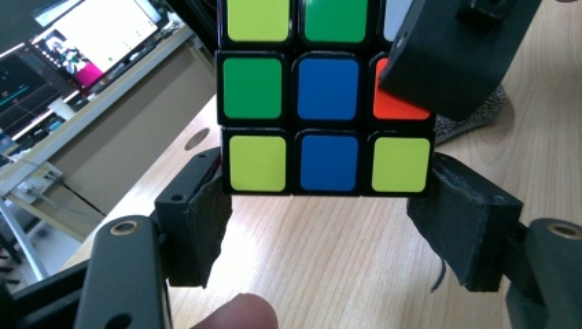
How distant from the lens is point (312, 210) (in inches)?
8.40

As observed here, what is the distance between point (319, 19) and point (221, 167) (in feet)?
0.163

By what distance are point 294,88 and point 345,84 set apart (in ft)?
0.042

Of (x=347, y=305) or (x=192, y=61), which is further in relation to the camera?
(x=192, y=61)

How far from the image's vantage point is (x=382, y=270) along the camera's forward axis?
0.506 feet

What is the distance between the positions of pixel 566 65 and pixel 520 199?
10.6cm

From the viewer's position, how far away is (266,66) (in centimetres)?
7.6

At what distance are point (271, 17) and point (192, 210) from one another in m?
0.050

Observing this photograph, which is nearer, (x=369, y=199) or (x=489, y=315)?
(x=489, y=315)

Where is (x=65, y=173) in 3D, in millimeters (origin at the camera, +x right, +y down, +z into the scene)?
(-986, 39, 1292)

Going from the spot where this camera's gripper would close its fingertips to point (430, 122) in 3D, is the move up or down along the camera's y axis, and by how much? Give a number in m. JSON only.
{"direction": "up", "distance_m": 0.018}

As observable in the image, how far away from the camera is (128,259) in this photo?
5.7 cm

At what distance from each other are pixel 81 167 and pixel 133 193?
1.148m

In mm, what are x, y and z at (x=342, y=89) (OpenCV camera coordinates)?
(13, -19, 76)

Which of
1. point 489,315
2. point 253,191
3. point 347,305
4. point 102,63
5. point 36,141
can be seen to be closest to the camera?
point 253,191

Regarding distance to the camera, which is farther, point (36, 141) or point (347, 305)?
point (36, 141)

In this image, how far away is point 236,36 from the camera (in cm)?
7.4

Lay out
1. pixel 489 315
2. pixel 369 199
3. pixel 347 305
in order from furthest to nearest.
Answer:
pixel 369 199, pixel 347 305, pixel 489 315

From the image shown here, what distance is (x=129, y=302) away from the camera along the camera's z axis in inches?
1.88

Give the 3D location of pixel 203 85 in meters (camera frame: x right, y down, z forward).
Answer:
(-0.534, -0.486, 1.829)

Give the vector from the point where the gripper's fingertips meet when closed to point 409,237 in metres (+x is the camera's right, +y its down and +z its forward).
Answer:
(0.054, 0.032, 0.045)

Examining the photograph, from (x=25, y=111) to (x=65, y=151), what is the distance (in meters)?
0.439

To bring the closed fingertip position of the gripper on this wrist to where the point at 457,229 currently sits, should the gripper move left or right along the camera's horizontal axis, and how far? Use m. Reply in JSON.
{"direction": "right", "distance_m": 0.032}

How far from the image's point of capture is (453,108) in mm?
71

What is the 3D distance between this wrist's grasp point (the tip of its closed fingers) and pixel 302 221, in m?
0.102

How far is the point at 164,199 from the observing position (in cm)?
7.0

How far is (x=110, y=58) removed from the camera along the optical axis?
1731 millimetres
